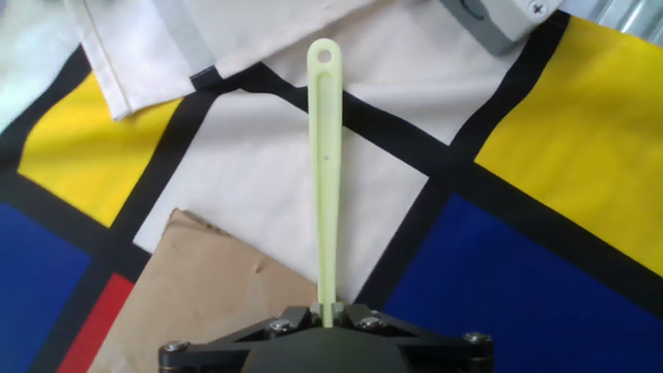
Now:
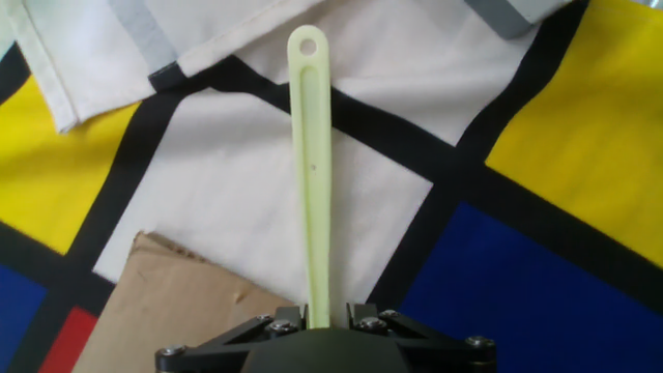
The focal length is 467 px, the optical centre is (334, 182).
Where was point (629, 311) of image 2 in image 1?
[601, 296]
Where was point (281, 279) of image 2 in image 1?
[293, 255]
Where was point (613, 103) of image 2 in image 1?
[587, 112]
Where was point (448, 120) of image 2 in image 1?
[443, 123]
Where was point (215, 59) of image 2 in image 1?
[246, 65]
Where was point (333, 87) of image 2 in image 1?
[345, 91]
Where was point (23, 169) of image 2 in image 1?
[79, 152]
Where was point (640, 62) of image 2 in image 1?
[611, 78]
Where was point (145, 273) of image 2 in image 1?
[177, 245]
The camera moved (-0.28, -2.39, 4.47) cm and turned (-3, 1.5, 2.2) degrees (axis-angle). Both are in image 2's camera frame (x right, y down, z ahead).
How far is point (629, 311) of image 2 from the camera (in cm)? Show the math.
In image 1: (601, 296)
Lens distortion: small
Corrected for the turn = (601, 296) rotated by (3, -1.5, -2.2) degrees = (586, 259)
Shift in y = 259 - 311 = -52 px
Pixels from centre = 259 - 182 = 77 px
Depth = (focal length * move down - pixels from centre * move ahead) / shift = (467 * (-2.39) - 77 * 4.47) / (-52) = (-1116.13 - 344.19) / (-52) = -1460.32 / (-52) = 28.1 cm
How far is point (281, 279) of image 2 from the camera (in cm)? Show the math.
In image 1: (293, 255)
Lens distortion: small
Corrected for the turn = (293, 255) rotated by (3, -1.5, -2.2) degrees = (283, 232)
Shift in y = 232 - 279 = -47 px
Pixels from centre = 232 - 182 = 50 px
Depth = (focal length * move down - pixels from centre * move ahead) / shift = (467 * (-2.39) - 50 * 4.47) / (-47) = (-1116.13 - 223.5) / (-47) = -1339.63 / (-47) = 28.5 cm
